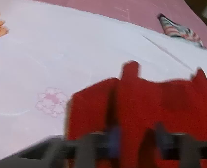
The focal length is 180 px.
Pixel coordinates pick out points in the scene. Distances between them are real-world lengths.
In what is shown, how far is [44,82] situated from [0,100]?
0.049 m

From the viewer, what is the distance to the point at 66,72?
0.196 m

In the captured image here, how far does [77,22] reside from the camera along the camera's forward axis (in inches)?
10.33

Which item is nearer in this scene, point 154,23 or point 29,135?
point 29,135

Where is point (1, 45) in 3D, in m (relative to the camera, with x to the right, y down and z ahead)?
(-0.124, -0.045, 0.194)

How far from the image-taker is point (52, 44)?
21.8 cm

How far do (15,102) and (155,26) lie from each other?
0.876m

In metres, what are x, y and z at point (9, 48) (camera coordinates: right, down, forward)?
(-0.112, -0.040, 0.194)

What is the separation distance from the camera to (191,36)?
3.123ft

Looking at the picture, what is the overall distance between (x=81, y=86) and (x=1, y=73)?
8.7 centimetres

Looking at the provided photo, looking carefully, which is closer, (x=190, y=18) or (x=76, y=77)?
(x=76, y=77)

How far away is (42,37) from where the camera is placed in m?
0.222

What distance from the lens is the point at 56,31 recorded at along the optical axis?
0.237 meters

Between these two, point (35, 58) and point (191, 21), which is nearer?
point (35, 58)

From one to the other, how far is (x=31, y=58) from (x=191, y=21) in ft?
4.065

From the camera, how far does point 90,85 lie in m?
0.190

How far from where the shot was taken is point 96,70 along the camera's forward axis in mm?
211
